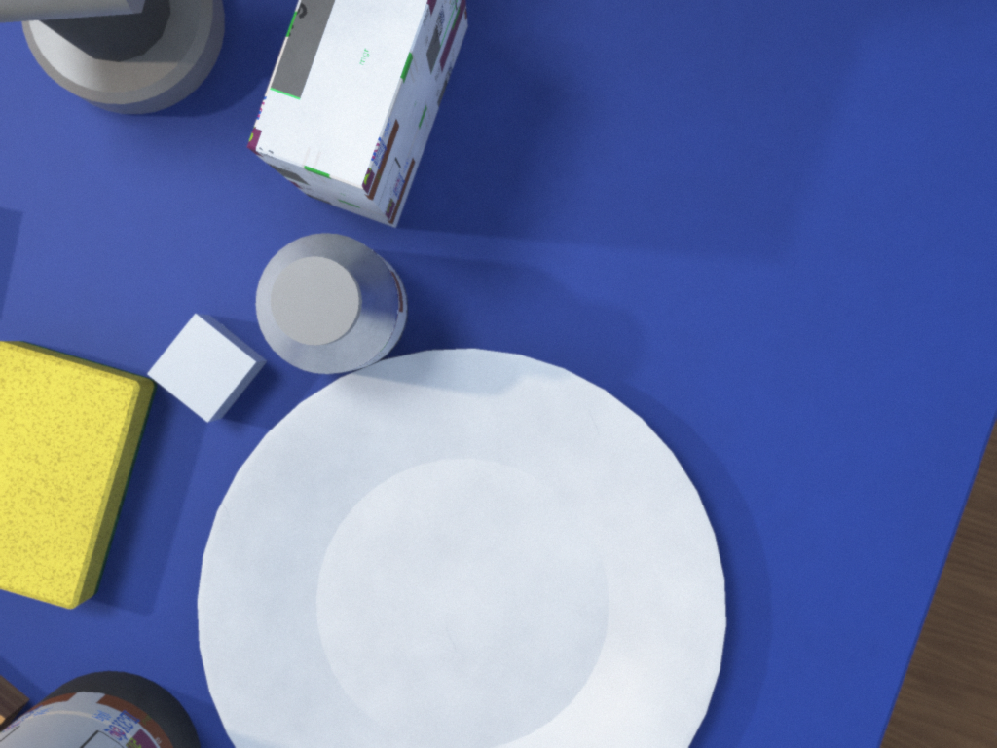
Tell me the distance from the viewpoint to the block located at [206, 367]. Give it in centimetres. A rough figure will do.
Its depth is about 61 centimetres.
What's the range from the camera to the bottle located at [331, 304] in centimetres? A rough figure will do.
Around 53 centimetres.
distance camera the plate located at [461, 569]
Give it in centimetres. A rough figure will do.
The depth is 64 centimetres.
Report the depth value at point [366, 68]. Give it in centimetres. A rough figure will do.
Roughly 48 centimetres from the viewpoint.
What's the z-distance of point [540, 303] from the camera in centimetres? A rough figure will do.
Around 64 centimetres.
